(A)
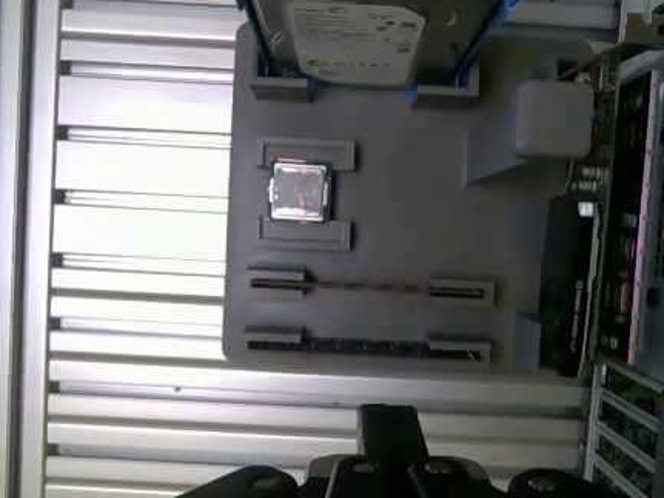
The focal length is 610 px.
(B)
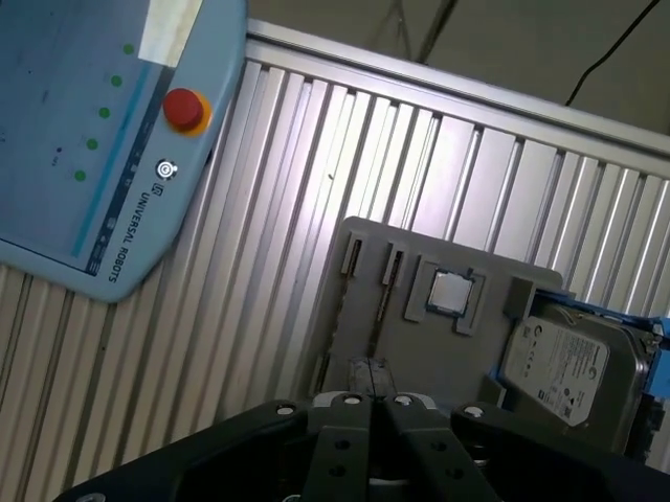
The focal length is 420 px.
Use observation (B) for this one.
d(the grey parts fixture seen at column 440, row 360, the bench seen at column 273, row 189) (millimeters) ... 215
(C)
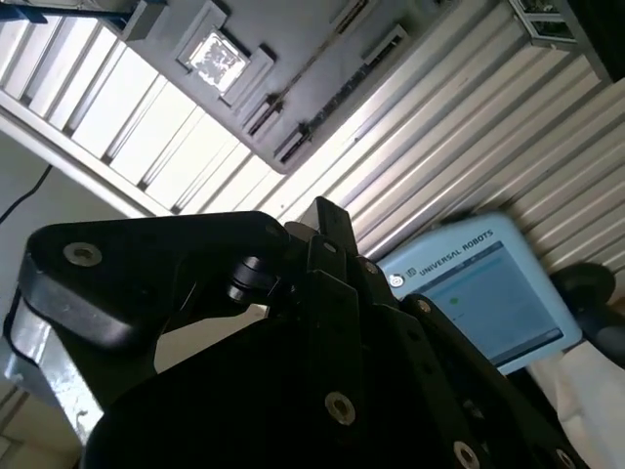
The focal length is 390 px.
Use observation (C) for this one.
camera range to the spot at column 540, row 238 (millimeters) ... 407
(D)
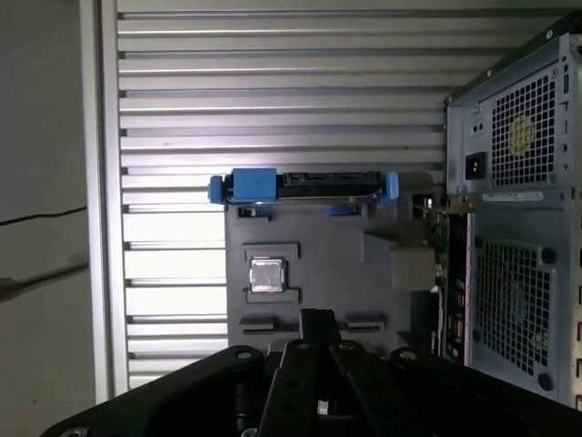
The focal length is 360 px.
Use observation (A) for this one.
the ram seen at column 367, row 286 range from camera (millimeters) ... 368
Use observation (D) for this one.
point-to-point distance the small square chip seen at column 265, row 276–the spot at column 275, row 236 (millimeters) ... 42
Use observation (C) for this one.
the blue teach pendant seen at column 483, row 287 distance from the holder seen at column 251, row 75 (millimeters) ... 308
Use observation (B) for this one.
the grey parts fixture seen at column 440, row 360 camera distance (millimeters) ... 373
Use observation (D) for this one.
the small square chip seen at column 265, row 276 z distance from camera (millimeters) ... 362
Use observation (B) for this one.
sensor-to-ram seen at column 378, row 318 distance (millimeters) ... 364
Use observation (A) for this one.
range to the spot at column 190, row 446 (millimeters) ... 383
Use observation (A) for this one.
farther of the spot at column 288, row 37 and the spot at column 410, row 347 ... spot at column 410, row 347
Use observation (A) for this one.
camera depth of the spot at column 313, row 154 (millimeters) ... 361
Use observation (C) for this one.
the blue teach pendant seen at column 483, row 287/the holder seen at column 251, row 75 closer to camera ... holder
